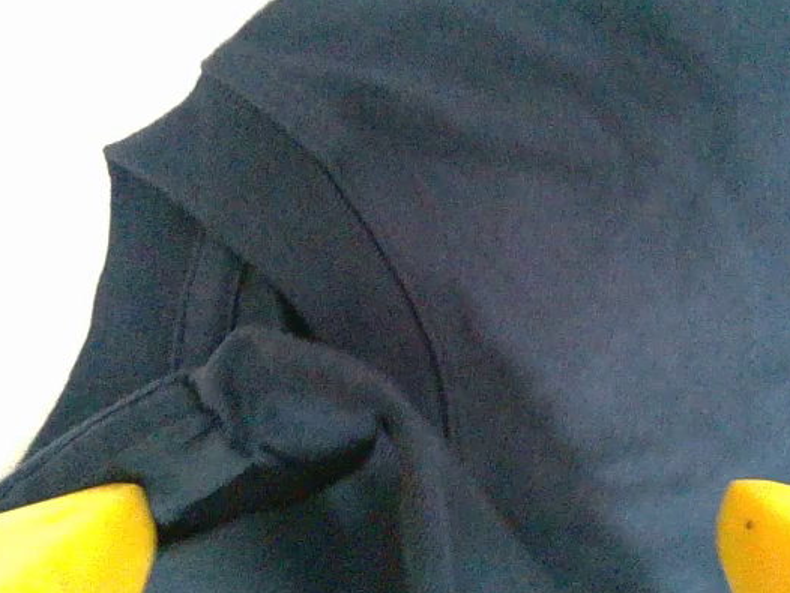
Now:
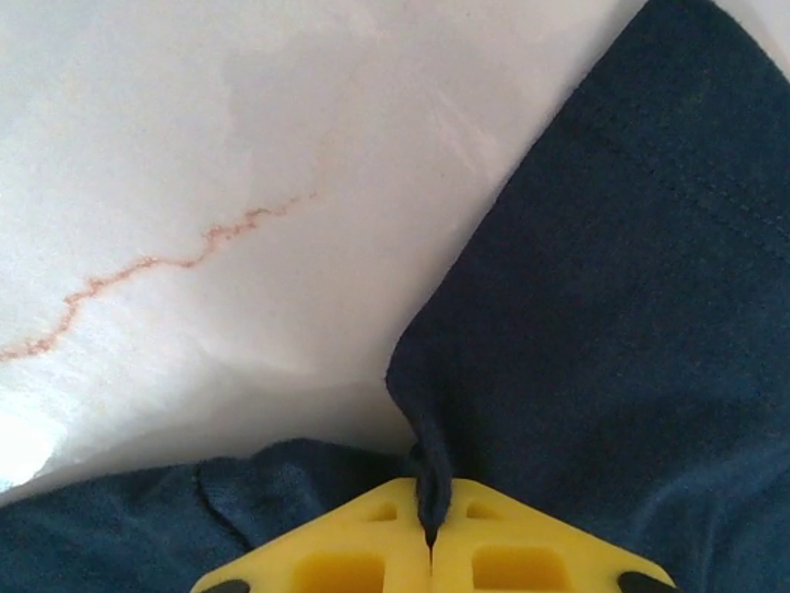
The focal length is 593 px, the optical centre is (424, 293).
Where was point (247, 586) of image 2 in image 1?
on the gripper
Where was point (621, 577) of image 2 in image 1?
on the gripper
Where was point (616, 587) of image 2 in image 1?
on the gripper
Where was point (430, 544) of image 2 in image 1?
on the gripper
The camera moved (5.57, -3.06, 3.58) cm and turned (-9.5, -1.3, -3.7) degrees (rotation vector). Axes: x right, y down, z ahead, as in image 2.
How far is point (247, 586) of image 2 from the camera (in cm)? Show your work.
Match in image 1: it moves with the camera, so can't triangulate
Estimated depth ≈ 6.2 cm
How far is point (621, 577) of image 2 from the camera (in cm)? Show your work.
Match in image 1: it moves with the camera, so can't triangulate
Estimated depth ≈ 6.3 cm
